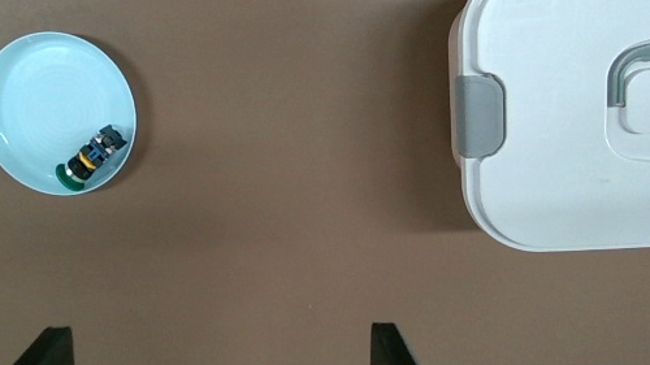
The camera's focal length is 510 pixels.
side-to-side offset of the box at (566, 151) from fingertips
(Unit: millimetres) 249 millimetres right
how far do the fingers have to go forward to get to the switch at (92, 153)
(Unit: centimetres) 38.2 centimetres
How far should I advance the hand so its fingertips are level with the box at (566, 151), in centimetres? 22.7 centimetres
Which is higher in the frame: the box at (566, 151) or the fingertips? the box at (566, 151)
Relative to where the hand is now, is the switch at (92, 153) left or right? left
